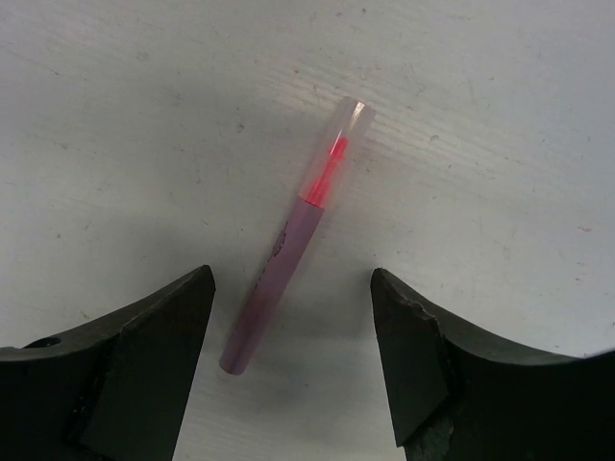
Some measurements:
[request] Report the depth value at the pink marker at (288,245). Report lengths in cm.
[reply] 14.2 centimetres
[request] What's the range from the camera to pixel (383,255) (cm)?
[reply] 15.1 centimetres
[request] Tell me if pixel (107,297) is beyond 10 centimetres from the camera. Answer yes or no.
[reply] yes
